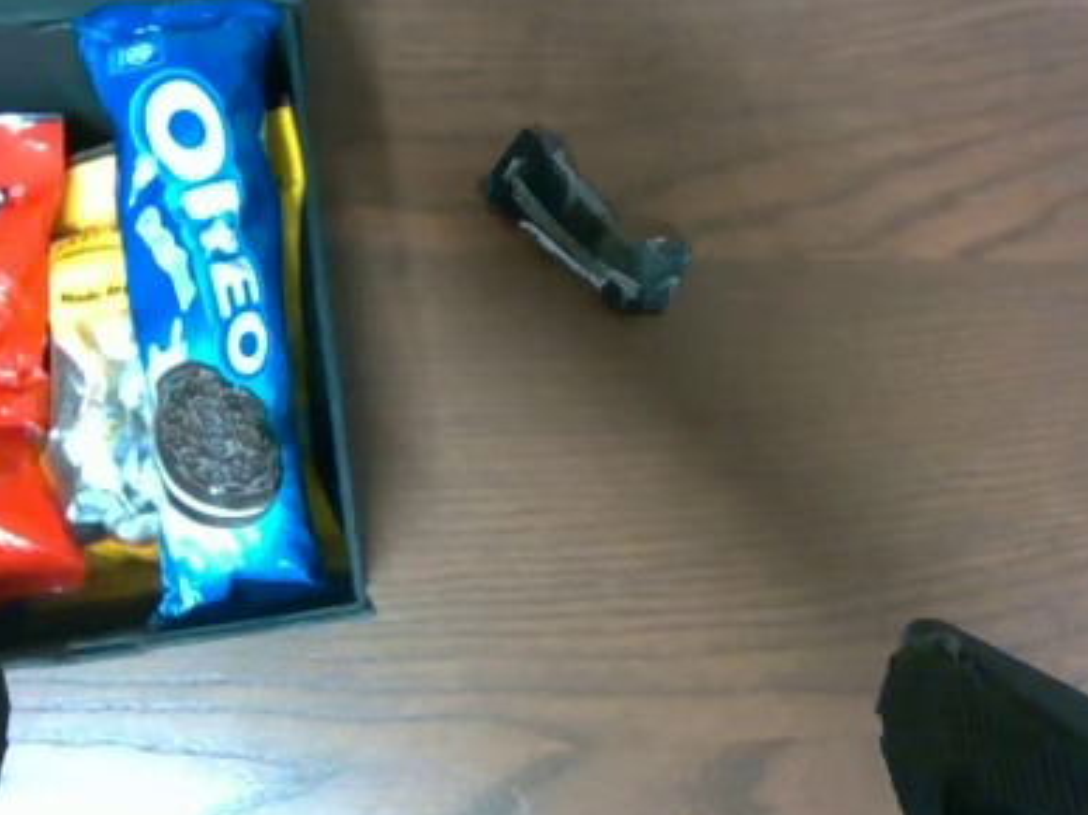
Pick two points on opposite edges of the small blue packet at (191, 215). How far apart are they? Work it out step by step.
Real size ≈ 16.9 cm
Endpoints: (176, 5), (219, 605)
Size in the image = √((219 - 176)² + (605 - 5)²) = 602 px
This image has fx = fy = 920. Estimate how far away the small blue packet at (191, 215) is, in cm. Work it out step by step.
Distance from the camera = focal length · real size / size in the image = 920 · 16.9 / 602 = 25.8 cm
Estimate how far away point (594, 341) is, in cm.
34.9
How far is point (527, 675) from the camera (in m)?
0.322
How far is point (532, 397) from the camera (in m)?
0.342
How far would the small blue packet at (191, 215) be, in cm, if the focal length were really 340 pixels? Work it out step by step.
Distance from the camera = focal length · real size / size in the image = 340 · 16.9 / 602 = 9.5 cm
